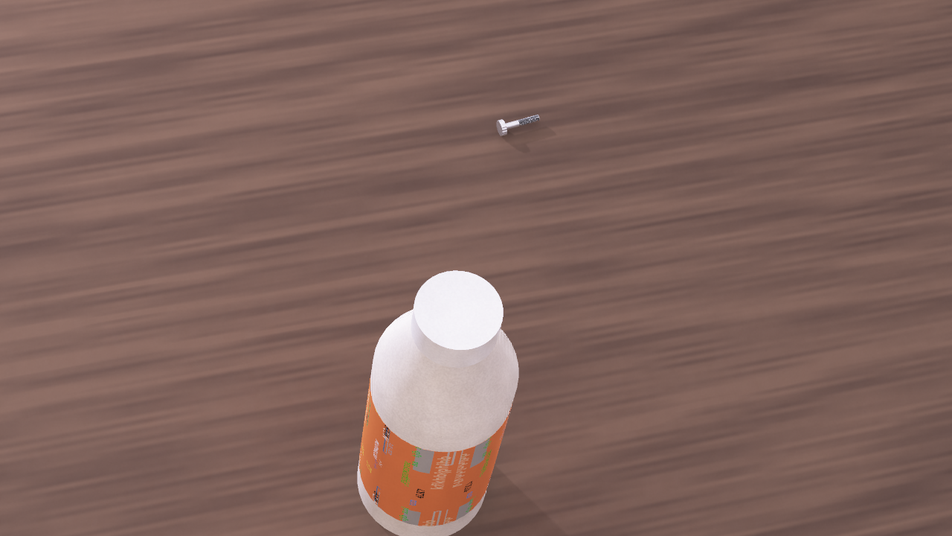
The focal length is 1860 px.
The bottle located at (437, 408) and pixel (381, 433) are 4cm apart.
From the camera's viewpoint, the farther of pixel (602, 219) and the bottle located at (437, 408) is pixel (602, 219).
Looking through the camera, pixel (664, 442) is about 76cm away.
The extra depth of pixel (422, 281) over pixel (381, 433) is 12cm.
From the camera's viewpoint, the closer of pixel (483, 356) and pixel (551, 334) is pixel (483, 356).
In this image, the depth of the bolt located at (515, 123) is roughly 83cm.
